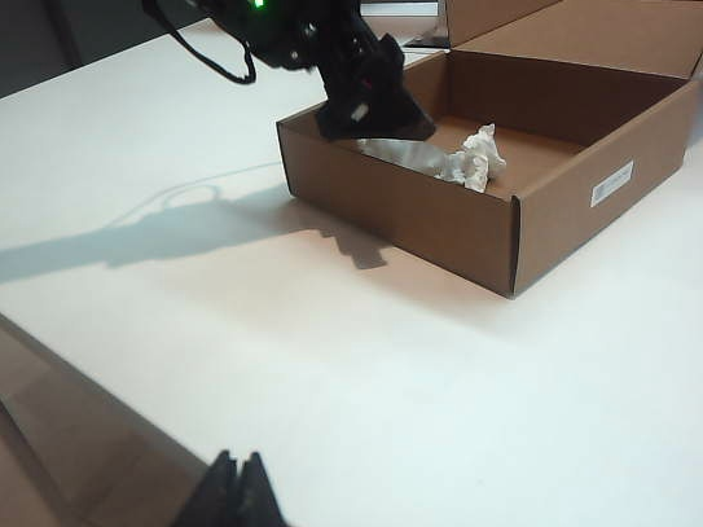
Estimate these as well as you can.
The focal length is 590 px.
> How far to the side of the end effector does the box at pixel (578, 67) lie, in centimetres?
My estimate is 20.4 cm to the right.
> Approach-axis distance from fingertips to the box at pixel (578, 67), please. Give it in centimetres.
Around 37.3 cm to go.
